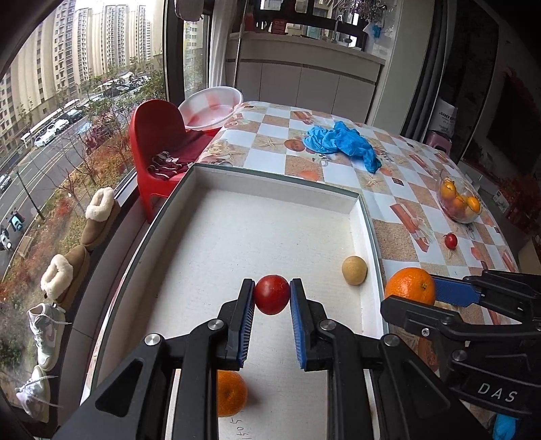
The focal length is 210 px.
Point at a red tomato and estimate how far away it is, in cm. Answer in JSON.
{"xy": [272, 293], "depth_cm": 10.7}
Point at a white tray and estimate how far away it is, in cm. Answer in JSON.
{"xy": [271, 190], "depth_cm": 24.8}
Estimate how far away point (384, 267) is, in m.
0.212
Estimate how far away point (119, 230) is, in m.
0.690
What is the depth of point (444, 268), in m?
0.218
